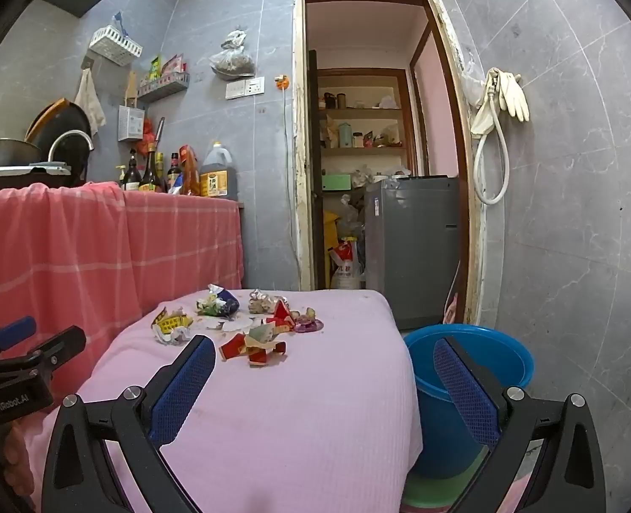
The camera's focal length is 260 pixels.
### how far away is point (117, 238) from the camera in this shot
I'd say 34.9 centimetres.

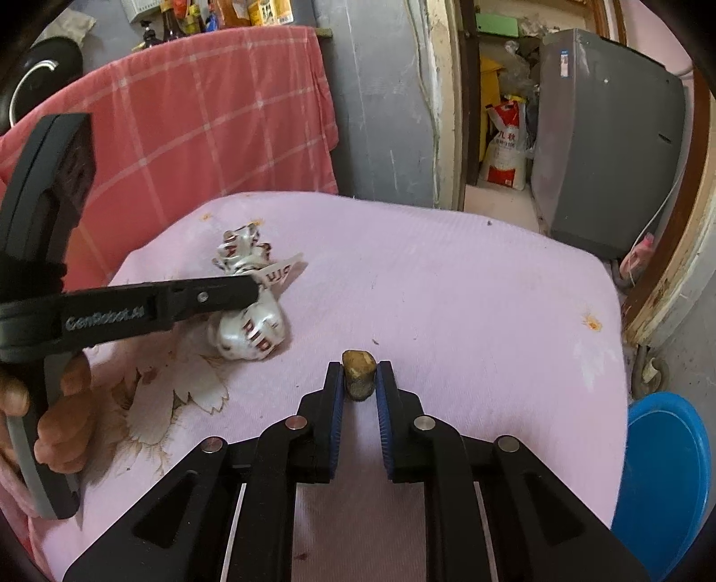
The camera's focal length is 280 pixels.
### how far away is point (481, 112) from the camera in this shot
I'd say 103.7 centimetres.

